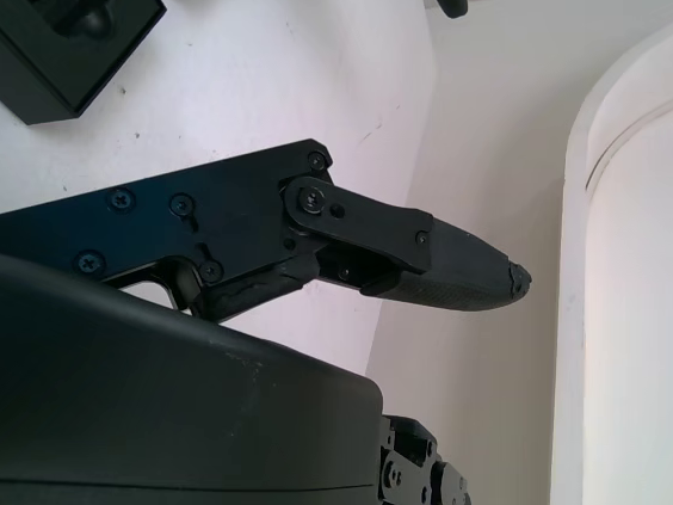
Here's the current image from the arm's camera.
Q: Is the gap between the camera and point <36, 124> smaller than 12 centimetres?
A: No.
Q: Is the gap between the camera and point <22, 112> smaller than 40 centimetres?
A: Yes.
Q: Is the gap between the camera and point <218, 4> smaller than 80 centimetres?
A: Yes.
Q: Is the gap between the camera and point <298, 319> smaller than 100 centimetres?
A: Yes.
